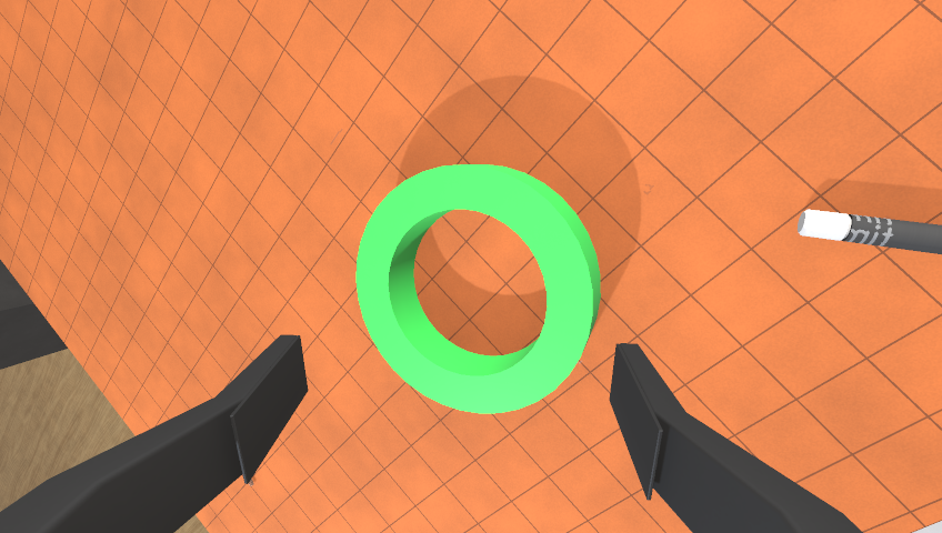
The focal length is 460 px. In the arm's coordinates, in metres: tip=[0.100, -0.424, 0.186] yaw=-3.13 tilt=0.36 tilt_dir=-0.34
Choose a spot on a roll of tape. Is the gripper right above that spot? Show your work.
Roll of tape: pixel (412, 327)
Spot straight below the gripper: (538, 287)
Error right in the picture: about -0.059 m
Error up in the picture: about -0.023 m
Picture right, in the arm's axes = (cos(yaw), sin(yaw)) = (cos(-3.13), sin(-3.13)) = (-1.000, -0.012)
Picture up, in the arm's axes = (-sin(yaw), cos(yaw)) = (0.012, -1.000)
Move = error right * picture right + error up * picture up = -0.059 * (-1.000, -0.012) + (-0.023) * (0.012, -1.000) = (0.059, 0.024) m
New position = tip + move = (0.100, -0.424) + (0.059, 0.024) = (0.159, -0.400) m
Length of the move = sqrt(0.059^2 + 0.024^2) = 0.064 m
Lined up (within 0.02 m)? 0.064 >= 0.02, so no
